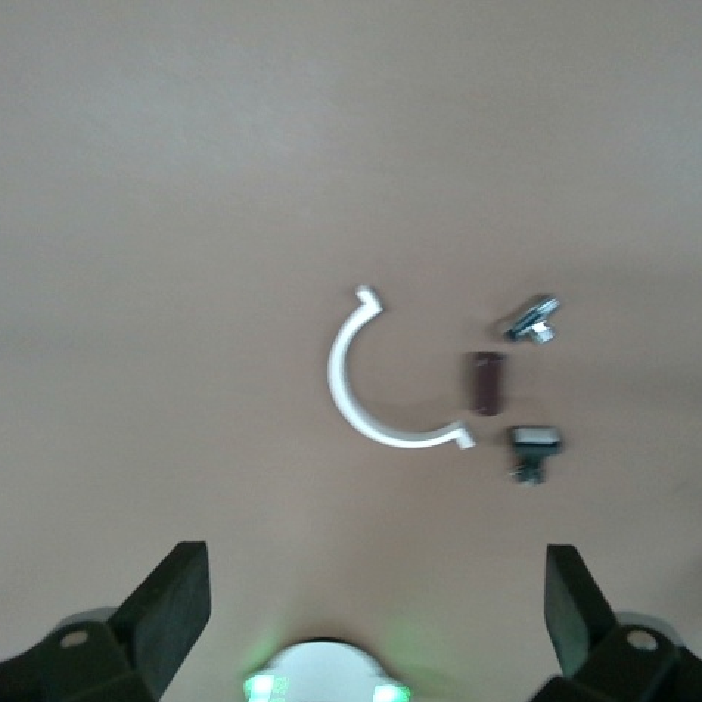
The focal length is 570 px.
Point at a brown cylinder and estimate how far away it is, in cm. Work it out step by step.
Pixel: (488, 362)
Opposite edges: (488, 351), (488, 415)
Span in the image = 415 - 351 = 64 px
Physical span ≈ 6.5 cm
Depth = focal length × physical span / span in the image = 570 × 6.5 / 64 = 57.9 cm
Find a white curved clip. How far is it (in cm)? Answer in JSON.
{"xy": [397, 438], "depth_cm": 60.1}
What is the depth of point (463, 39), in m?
0.506
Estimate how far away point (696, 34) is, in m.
0.500
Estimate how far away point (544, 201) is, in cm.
54.5
